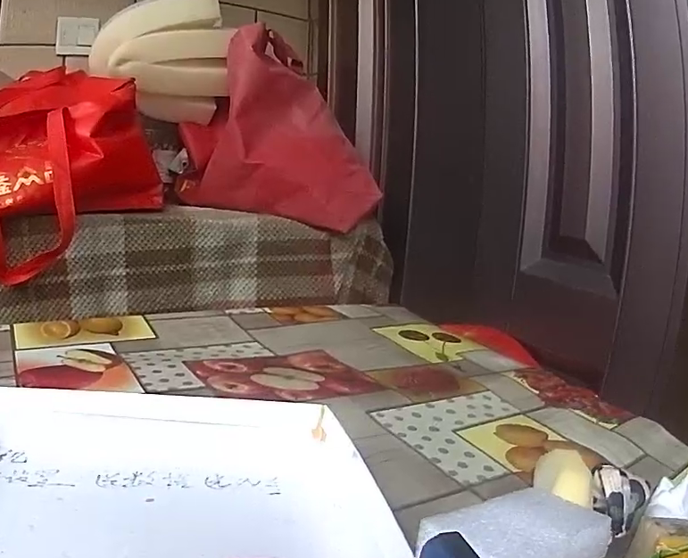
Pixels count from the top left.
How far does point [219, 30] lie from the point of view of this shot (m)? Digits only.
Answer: 0.82
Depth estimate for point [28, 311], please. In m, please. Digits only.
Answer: 0.66
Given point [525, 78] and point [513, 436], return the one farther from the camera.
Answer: point [525, 78]
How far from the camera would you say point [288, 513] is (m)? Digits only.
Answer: 0.29
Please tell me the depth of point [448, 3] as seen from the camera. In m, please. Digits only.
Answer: 0.97
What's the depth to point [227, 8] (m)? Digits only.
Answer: 1.12
